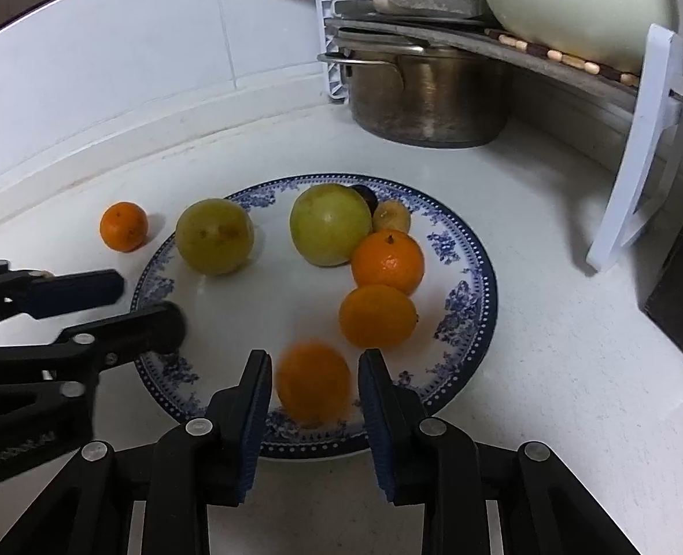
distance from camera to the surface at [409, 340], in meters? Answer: 0.174
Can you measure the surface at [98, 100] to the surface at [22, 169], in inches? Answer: 5.6
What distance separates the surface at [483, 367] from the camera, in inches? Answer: 6.6
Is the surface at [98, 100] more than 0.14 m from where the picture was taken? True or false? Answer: true
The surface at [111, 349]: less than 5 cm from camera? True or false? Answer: false
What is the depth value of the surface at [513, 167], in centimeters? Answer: 30.7
